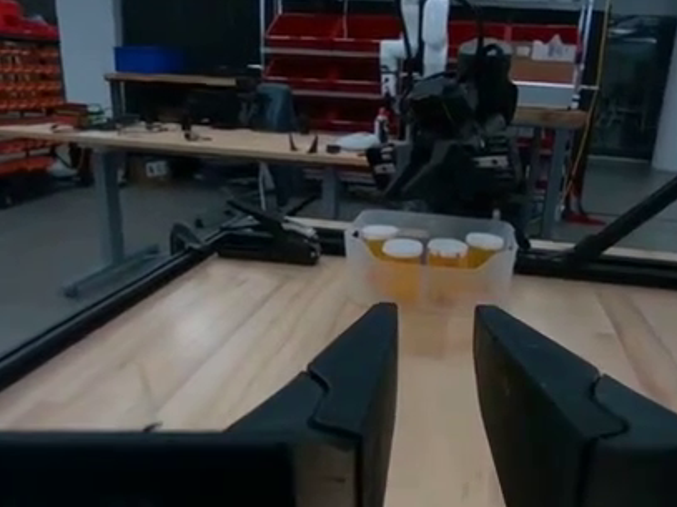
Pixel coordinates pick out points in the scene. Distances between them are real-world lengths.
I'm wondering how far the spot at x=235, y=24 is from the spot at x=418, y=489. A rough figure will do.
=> 4.5 m
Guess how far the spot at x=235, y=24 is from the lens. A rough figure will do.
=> 4.3 m
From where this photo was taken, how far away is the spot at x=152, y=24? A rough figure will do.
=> 4.5 m
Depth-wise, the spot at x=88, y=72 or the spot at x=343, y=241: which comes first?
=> the spot at x=343, y=241
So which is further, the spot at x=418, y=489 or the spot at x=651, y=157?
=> the spot at x=651, y=157
